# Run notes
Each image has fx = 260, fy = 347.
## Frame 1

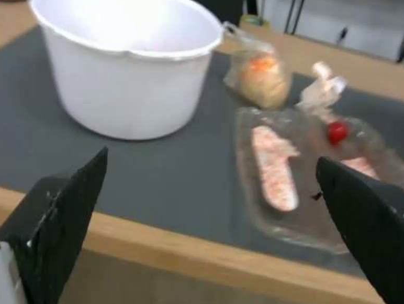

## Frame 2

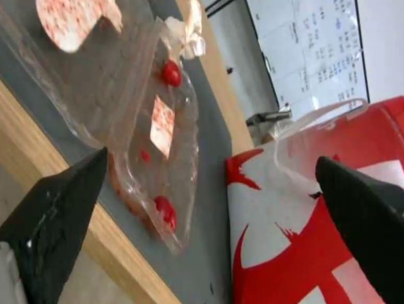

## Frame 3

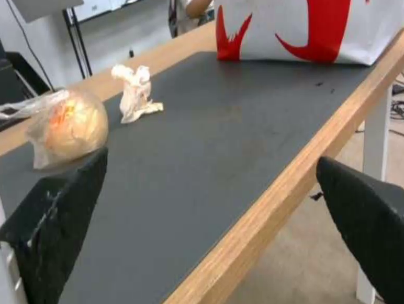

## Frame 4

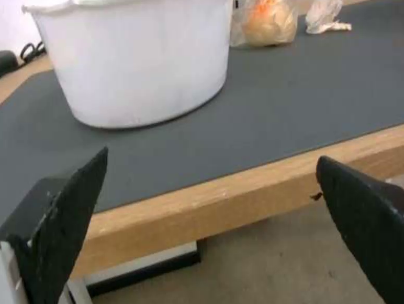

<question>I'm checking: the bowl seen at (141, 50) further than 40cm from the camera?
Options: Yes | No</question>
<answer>No</answer>
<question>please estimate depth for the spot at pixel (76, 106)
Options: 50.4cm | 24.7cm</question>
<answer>24.7cm</answer>
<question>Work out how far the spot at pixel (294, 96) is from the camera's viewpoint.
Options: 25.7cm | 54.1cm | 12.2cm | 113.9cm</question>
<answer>25.7cm</answer>
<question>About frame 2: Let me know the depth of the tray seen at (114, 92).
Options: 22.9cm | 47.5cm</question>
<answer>22.9cm</answer>
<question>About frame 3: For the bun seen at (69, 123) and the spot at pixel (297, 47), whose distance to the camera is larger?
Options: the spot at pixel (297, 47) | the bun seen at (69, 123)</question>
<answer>the spot at pixel (297, 47)</answer>
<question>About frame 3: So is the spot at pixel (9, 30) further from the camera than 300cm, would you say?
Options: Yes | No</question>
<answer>No</answer>
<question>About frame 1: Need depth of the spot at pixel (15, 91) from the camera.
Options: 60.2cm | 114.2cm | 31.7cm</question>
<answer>31.7cm</answer>
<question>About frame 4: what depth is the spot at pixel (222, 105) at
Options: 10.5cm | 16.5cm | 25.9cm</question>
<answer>25.9cm</answer>
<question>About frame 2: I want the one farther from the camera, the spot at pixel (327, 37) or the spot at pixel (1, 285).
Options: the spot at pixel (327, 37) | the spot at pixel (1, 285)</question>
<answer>the spot at pixel (327, 37)</answer>
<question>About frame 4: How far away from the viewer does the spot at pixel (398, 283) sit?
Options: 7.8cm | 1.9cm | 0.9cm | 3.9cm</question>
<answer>7.8cm</answer>
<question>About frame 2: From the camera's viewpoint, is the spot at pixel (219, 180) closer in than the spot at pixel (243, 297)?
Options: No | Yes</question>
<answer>No</answer>
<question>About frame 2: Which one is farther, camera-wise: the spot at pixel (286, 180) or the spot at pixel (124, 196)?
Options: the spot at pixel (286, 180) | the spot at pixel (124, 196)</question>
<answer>the spot at pixel (286, 180)</answer>
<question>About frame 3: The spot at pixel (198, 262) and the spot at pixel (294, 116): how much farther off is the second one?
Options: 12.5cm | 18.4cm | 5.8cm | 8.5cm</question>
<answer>12.5cm</answer>
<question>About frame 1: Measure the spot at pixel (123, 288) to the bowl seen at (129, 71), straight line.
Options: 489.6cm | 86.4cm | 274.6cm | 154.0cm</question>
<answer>86.4cm</answer>
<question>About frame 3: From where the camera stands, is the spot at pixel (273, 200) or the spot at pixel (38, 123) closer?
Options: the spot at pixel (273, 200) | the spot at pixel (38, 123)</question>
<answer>the spot at pixel (273, 200)</answer>
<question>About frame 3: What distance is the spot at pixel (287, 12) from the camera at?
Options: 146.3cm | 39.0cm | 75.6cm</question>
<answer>39.0cm</answer>
